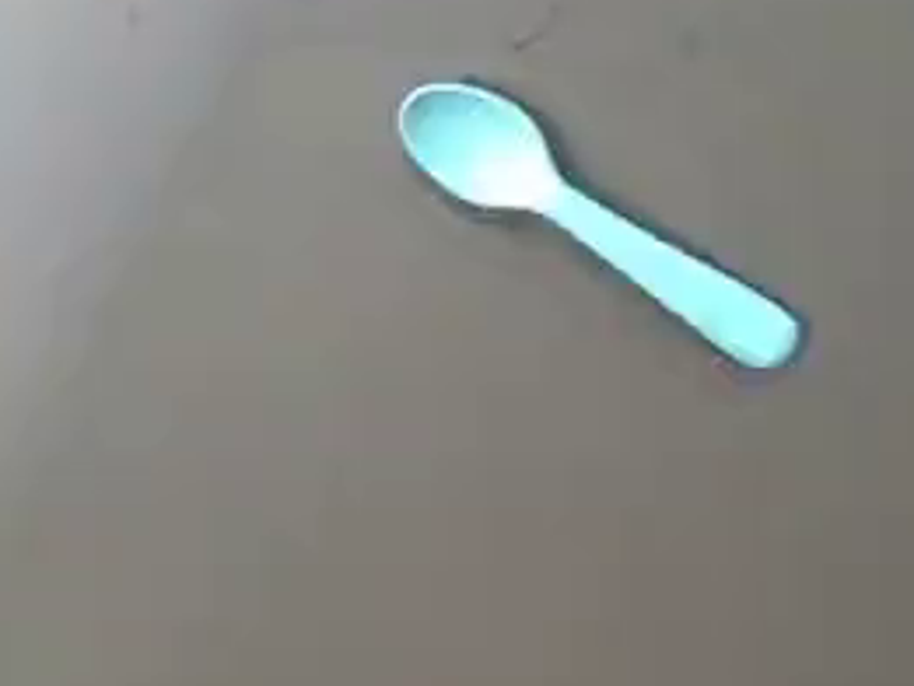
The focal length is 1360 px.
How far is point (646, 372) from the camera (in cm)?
47.9
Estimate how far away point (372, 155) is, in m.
0.45
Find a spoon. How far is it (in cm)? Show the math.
Position in the image: (597, 232)
Edge pixels: (405, 102), (799, 338)
Apparent size = √((799 - 405)² + (338 - 102)²) = 459 px
Real size ≈ 15.8 cm
Depth = focal length · real size / apparent size = 1360 · 15.8 / 459 = 46.8 cm
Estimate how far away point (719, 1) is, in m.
0.42
